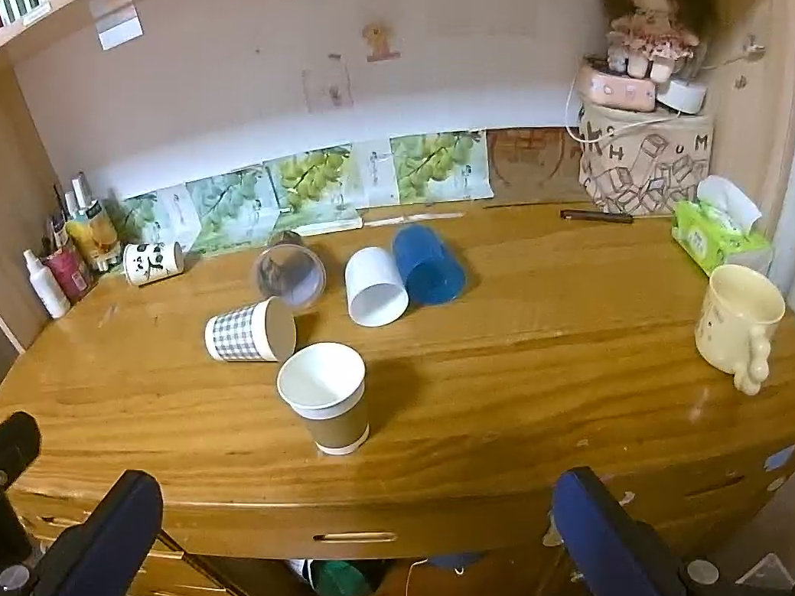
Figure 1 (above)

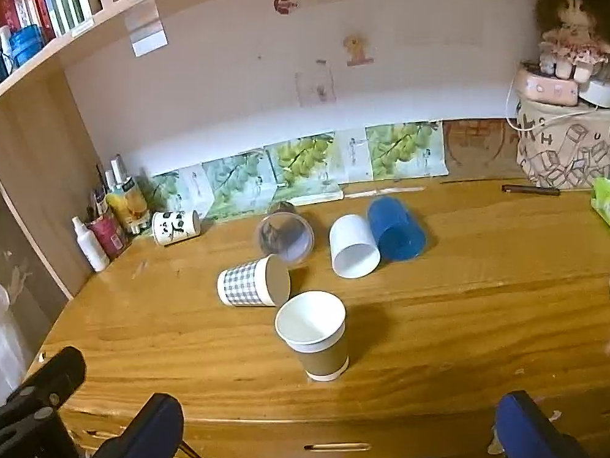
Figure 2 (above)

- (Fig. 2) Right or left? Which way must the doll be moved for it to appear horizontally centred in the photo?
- left
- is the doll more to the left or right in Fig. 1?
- right
